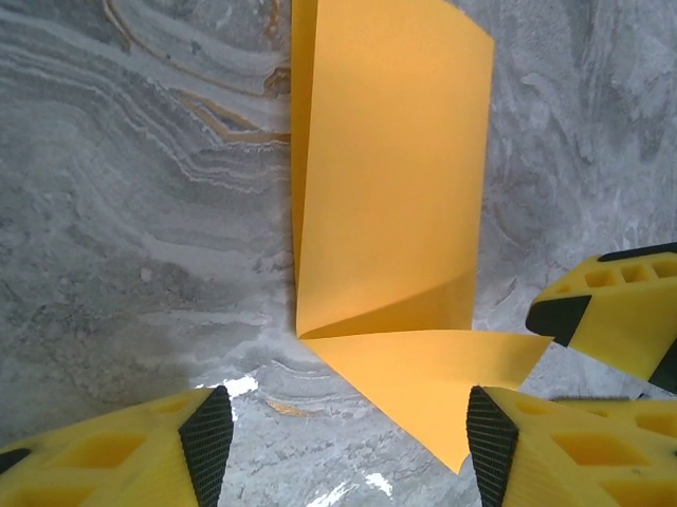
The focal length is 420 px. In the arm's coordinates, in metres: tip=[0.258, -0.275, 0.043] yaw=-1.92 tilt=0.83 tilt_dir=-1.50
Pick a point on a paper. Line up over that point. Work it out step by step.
Paper: pixel (391, 74)
Where the gripper would land: (269, 369)
Gap right in the image ~ 0.045 m
Gap up in the image ~ 0.086 m
Image right, in the arm's axes = (cos(yaw), sin(yaw)) = (cos(-1.92), sin(-1.92)) = (-0.342, -0.940)
Image up, in the arm's axes = (-sin(yaw), cos(yaw)) = (0.940, -0.342)
Move = gap right * image right + gap up * image up = 0.045 * (-0.342, -0.940) + 0.086 * (0.940, -0.342) = (0.065, -0.072) m
Goal = tip + move = (0.258, -0.275) + (0.065, -0.072) = (0.323, -0.347) m
Distance to move = sqrt(0.065**2 + (-0.072)**2) = 0.097 m
Lined up before the move (within 0.02 m)? 0.097 >= 0.02, so no
